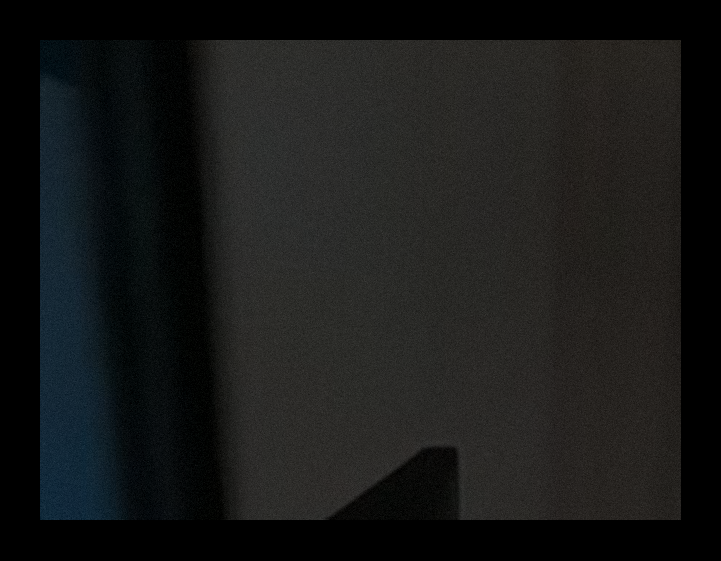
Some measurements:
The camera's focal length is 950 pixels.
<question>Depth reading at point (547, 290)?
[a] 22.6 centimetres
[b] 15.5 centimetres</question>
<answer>[b] 15.5 centimetres</answer>
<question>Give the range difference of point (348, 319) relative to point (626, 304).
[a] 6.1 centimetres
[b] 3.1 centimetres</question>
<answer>[b] 3.1 centimetres</answer>
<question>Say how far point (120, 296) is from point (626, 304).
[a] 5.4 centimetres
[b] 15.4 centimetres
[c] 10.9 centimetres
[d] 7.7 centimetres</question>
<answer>[c] 10.9 centimetres</answer>
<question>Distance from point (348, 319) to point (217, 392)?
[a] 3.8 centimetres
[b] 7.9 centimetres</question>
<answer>[a] 3.8 centimetres</answer>
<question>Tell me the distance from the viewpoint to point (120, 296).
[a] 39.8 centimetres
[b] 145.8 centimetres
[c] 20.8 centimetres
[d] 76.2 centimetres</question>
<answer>[c] 20.8 centimetres</answer>
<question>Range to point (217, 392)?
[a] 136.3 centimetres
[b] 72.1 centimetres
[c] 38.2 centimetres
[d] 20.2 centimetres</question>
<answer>[d] 20.2 centimetres</answer>
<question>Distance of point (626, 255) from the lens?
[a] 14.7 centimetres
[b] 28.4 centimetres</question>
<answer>[a] 14.7 centimetres</answer>
